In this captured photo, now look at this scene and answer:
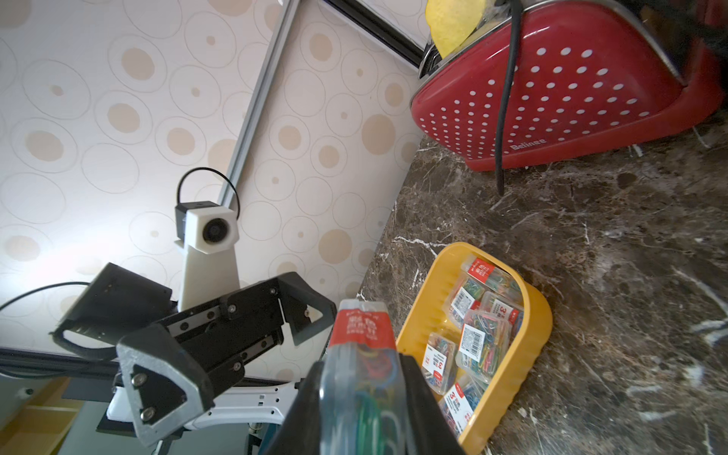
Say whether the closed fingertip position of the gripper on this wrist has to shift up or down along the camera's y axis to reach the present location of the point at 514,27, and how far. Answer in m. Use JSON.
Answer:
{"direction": "up", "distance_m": 0.201}

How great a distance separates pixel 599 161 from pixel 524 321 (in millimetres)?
201

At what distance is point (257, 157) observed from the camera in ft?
2.148

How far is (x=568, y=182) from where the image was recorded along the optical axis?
0.320 m

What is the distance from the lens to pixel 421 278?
0.516 metres

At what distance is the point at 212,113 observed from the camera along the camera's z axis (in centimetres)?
60.0

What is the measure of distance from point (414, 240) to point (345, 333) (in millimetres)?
503

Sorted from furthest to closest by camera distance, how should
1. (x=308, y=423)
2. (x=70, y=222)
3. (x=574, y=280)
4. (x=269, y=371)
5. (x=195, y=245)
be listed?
(x=269, y=371) → (x=70, y=222) → (x=574, y=280) → (x=195, y=245) → (x=308, y=423)

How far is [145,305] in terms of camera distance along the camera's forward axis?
0.235m

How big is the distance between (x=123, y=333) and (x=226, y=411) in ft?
1.064

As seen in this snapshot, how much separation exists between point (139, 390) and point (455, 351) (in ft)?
1.165

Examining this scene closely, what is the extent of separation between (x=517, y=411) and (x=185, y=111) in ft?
2.596

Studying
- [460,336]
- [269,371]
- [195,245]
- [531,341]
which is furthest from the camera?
[269,371]

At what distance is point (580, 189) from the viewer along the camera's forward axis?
0.304m

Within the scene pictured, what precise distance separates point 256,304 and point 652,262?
36.5 centimetres

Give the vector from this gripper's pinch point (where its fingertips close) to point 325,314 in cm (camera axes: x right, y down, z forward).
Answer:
(-3.2, 1.9, 12.1)

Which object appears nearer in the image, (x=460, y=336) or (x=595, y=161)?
(x=595, y=161)

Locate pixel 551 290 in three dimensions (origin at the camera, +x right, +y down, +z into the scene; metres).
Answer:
(0.222, 0.071, 0.300)

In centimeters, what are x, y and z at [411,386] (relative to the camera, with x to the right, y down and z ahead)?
(1.5, 4.5, 7.6)

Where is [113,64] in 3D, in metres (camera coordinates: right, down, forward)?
(-0.521, -0.314, 0.529)

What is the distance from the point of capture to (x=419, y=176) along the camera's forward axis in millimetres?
646

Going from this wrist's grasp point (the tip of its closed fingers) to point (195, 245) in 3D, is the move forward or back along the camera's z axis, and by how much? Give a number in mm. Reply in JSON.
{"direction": "forward", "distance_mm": 102}

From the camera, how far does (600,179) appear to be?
0.949 ft

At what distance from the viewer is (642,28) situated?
0.626 ft

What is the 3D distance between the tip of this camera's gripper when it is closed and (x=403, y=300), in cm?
47.3

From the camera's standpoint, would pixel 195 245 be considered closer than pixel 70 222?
Yes

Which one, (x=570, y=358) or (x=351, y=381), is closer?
(x=351, y=381)
